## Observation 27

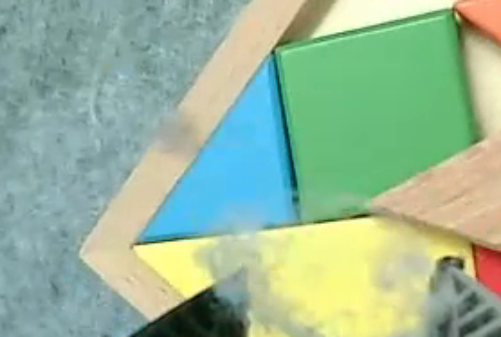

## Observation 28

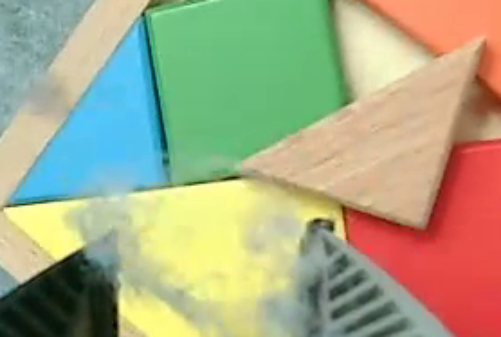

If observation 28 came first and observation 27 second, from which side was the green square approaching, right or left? Left
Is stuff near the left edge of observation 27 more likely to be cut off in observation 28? Yes
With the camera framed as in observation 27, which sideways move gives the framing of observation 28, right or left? Right
